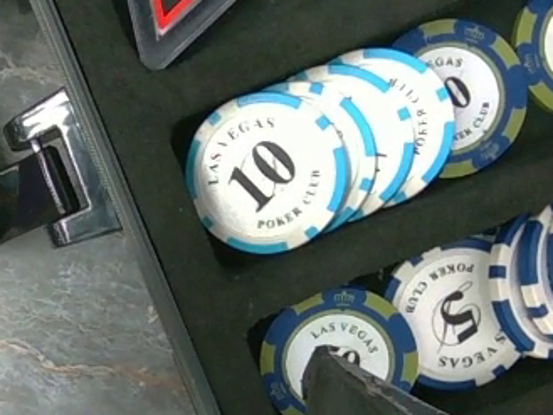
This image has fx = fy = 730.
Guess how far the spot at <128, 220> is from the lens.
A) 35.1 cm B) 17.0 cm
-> B) 17.0 cm
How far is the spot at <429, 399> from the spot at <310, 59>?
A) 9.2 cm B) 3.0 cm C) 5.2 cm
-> A) 9.2 cm
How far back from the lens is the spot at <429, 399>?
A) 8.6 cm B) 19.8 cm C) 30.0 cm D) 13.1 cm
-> B) 19.8 cm
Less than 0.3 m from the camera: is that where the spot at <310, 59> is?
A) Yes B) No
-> A) Yes
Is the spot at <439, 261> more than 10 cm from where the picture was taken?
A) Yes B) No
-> A) Yes
